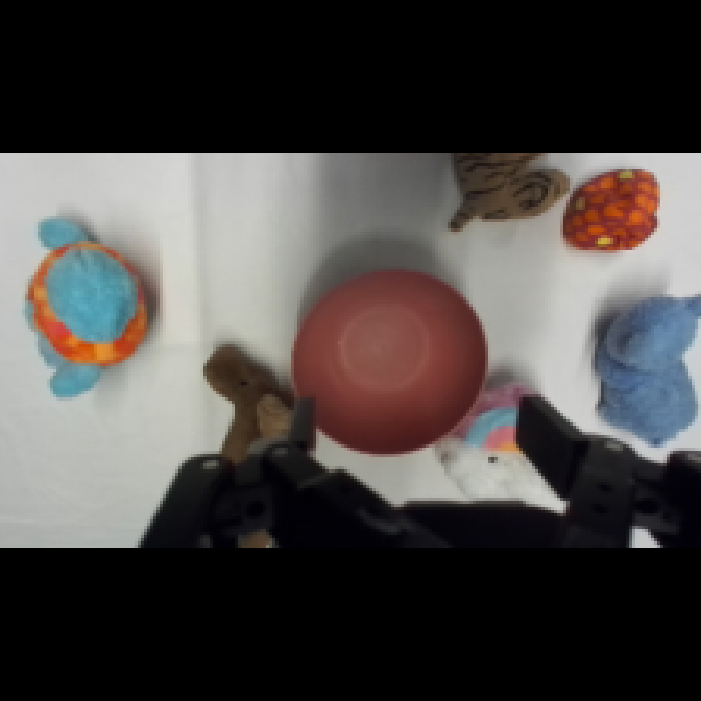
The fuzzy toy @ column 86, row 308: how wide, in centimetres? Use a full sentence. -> A grasp on the fuzzy toy @ column 86, row 308 requires a jaw opening of about 9.7 centimetres.
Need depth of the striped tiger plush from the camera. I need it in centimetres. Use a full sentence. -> The striped tiger plush has a depth from the camera of 30.2 centimetres.
